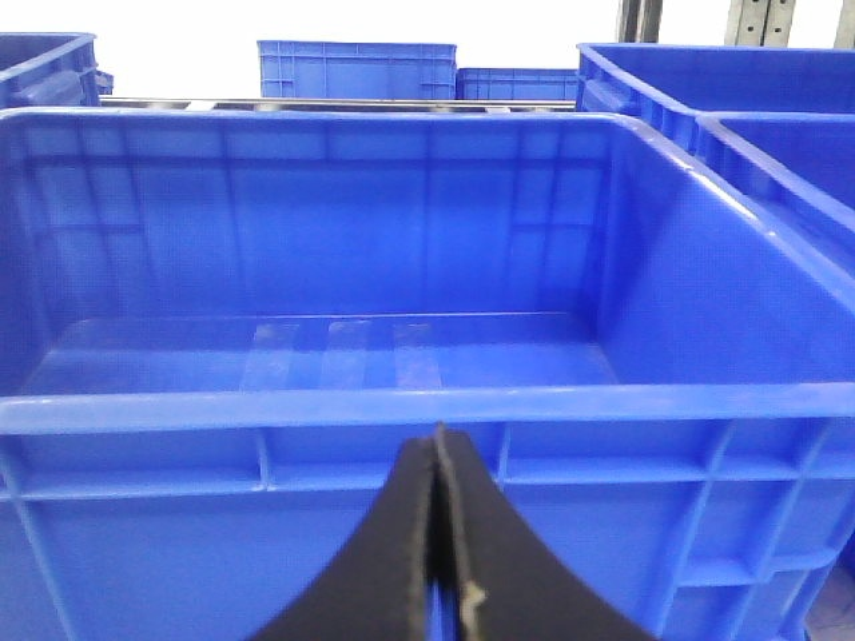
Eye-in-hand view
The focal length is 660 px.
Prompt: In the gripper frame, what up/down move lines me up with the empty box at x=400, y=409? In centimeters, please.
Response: 2.2cm down

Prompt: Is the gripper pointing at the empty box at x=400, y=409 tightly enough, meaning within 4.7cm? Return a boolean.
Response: true

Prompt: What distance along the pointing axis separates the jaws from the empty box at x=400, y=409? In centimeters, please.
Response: 6.6cm

